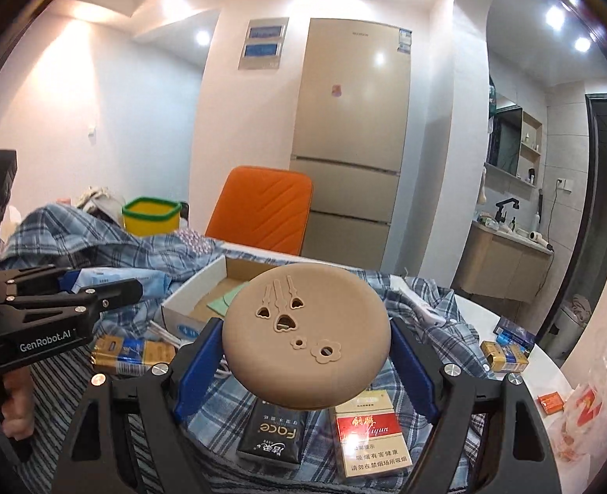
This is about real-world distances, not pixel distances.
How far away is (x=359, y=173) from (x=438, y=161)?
20.26 inches

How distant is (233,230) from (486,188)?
1.732 metres

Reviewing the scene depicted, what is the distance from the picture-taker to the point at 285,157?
1.577 m

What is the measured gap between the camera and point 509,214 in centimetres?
131.7

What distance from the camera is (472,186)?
1020 mm

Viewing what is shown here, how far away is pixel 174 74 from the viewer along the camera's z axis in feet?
7.421

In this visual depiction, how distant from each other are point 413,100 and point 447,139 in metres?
0.549

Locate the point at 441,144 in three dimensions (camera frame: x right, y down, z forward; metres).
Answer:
(0.762, -0.577, 1.081)

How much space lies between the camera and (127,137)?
2045 mm

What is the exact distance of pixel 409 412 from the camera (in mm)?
181

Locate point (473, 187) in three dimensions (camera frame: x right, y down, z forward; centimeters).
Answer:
(90.7, -32.7, 102.1)

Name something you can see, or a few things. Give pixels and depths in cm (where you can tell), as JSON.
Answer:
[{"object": "white cable", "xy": [162, 334]}, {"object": "black Face pack", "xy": [273, 437], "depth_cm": 14.0}, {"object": "red cigarette pack", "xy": [371, 441], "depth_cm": 13.8}, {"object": "round beige cushion-like disc", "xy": [306, 336], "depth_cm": 9.9}]

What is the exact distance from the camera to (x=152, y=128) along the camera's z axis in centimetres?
234.8

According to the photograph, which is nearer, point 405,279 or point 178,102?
point 405,279

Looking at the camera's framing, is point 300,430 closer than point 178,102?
Yes

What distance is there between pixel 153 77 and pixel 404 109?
2983 mm

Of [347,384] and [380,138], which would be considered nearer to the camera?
[347,384]

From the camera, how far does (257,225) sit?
751 mm
